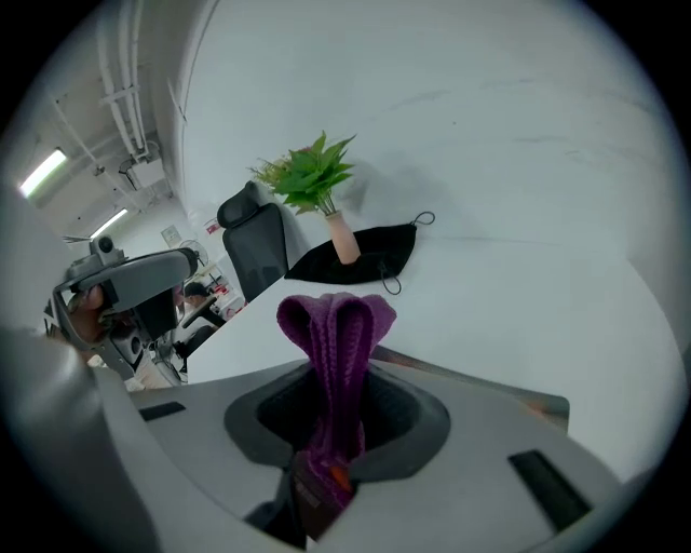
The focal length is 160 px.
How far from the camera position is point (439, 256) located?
30.9cm

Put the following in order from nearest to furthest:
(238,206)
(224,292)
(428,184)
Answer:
(428,184) < (238,206) < (224,292)

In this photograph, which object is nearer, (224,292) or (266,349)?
(266,349)

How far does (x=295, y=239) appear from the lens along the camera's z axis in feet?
2.469

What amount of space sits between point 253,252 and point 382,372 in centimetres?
89.2

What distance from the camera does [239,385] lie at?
0.061 meters

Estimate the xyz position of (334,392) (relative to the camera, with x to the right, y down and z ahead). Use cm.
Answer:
(-0.6, 6.7, 8.3)

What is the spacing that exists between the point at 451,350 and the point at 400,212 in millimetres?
342

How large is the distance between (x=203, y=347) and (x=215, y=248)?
122.8 centimetres

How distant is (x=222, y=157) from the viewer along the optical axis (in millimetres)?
691

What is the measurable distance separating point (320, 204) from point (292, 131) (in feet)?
1.008

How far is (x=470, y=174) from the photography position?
0.791ft

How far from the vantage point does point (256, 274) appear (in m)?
0.845

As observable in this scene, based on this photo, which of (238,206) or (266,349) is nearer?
(266,349)

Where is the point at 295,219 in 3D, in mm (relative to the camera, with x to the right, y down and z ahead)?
(-215, -250, 672)

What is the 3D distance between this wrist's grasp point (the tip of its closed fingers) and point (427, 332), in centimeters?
14.3

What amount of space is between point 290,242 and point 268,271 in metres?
0.197

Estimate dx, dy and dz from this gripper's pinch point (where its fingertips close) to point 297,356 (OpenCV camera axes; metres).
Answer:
(-0.066, 0.070, 0.125)

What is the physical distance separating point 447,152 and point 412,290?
28.1cm

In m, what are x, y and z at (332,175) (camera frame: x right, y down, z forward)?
(-0.022, -0.173, 0.251)

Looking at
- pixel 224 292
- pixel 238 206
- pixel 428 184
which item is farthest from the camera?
pixel 224 292

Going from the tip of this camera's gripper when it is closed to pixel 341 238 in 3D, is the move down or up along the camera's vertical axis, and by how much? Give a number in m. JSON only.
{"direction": "up", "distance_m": 0.148}

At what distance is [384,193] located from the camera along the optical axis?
0.383 m

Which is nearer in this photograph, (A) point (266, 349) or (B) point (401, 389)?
(B) point (401, 389)

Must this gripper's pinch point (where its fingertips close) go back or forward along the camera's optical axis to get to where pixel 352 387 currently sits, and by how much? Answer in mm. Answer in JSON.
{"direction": "back", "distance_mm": 23}

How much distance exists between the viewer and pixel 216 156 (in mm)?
728

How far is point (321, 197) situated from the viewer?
1.013 ft
